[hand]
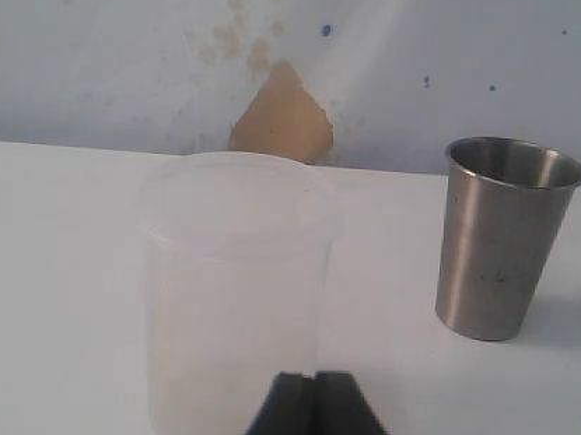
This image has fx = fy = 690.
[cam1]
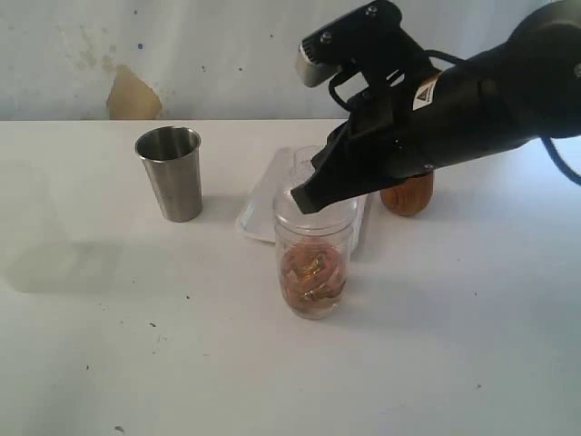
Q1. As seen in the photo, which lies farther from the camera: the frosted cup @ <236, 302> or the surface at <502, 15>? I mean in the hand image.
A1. the surface at <502, 15>

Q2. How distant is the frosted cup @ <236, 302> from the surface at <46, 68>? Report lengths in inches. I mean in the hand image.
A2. 22.1 inches

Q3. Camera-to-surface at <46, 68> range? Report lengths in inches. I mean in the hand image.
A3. 29.9 inches

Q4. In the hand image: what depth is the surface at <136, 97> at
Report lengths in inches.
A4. 30.6 inches

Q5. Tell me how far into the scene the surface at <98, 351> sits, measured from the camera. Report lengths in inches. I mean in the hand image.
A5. 17.0 inches

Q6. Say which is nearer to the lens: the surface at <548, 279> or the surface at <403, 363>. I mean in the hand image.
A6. the surface at <403, 363>

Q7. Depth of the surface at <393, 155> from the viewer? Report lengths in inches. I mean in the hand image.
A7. 31.6 inches

